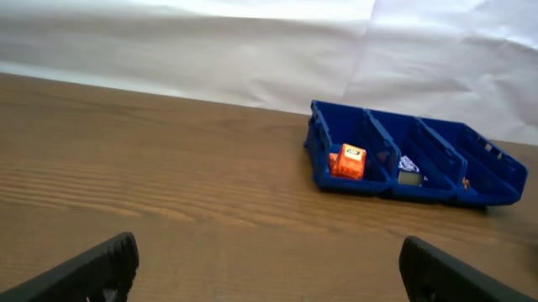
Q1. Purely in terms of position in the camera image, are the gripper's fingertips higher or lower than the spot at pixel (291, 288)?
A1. higher

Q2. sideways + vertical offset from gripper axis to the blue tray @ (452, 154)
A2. right by 25.7 centimetres, down by 10.6 centimetres

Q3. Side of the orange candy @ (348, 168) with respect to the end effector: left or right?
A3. right

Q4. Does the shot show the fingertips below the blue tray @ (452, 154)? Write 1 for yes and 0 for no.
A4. 1

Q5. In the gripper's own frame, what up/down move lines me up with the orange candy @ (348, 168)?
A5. down by 11.9 centimetres

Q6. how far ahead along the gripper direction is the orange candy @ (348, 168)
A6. 27.0 centimetres

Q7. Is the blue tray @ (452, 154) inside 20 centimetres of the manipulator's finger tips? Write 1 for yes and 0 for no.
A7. 0

